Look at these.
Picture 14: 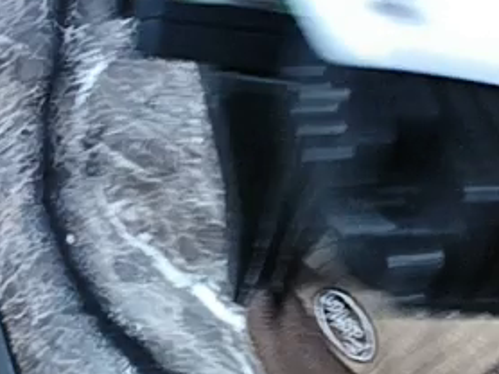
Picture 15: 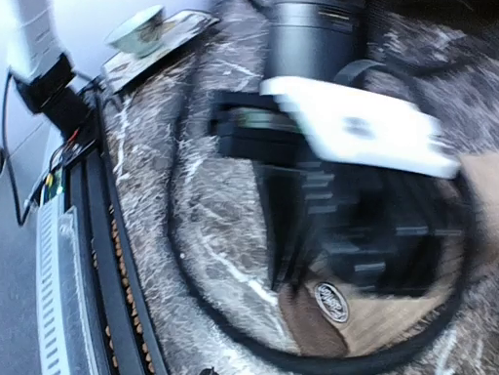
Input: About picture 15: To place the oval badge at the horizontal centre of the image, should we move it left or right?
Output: left
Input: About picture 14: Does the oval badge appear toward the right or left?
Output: right
